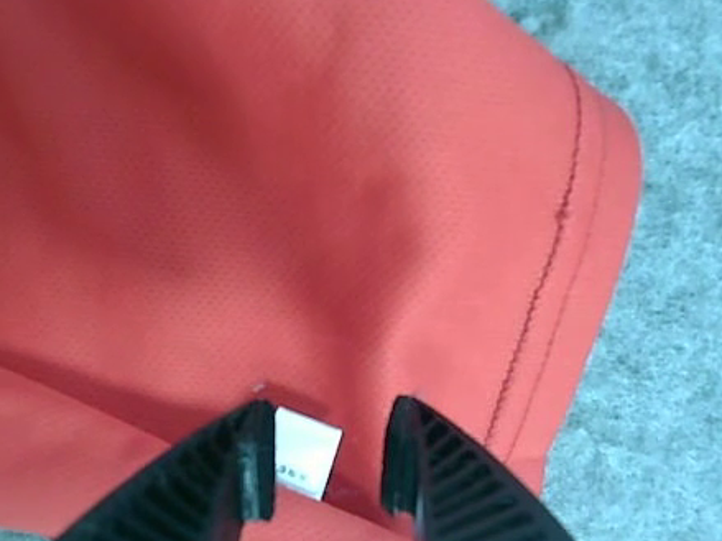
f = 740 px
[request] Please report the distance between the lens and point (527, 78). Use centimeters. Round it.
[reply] Roughly 15 centimeters.
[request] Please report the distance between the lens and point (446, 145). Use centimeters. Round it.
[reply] Roughly 14 centimeters.
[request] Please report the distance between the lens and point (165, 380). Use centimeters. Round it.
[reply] Roughly 16 centimeters.
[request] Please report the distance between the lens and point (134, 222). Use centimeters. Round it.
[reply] Roughly 16 centimeters.
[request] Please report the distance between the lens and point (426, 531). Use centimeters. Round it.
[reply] Roughly 9 centimeters.
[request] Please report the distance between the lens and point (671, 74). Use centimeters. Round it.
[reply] Roughly 17 centimeters.
